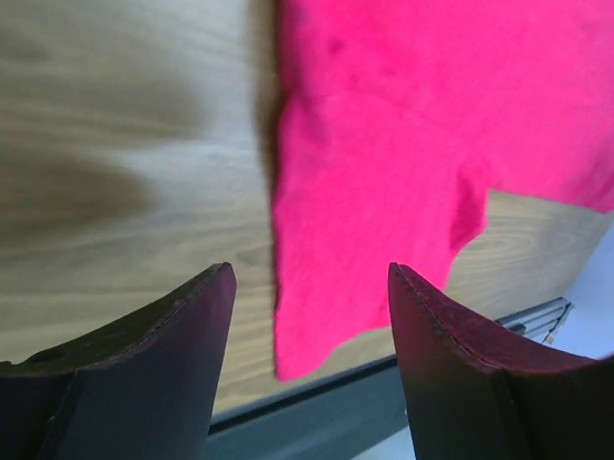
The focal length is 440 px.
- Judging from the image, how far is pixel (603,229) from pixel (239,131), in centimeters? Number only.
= 72.5
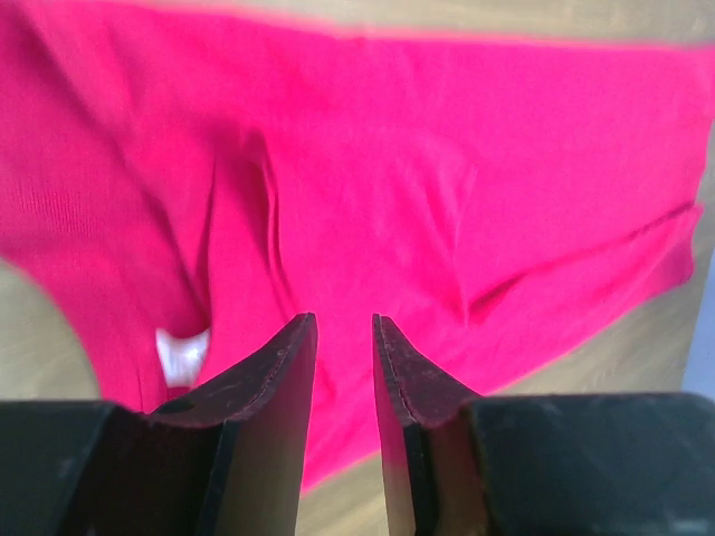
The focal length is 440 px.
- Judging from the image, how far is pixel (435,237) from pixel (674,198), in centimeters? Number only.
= 37.9
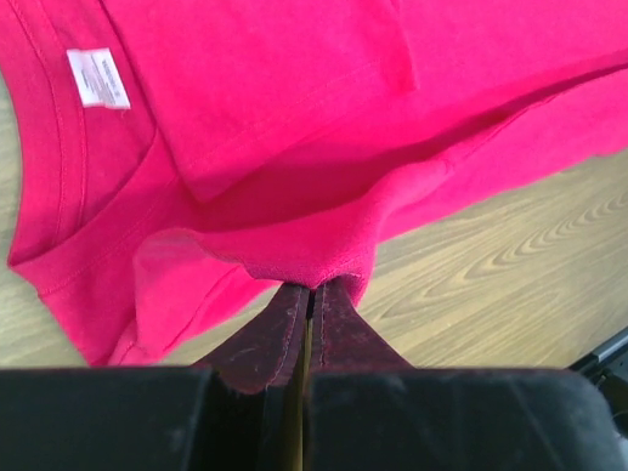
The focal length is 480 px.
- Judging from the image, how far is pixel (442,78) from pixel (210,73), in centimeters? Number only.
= 17.0
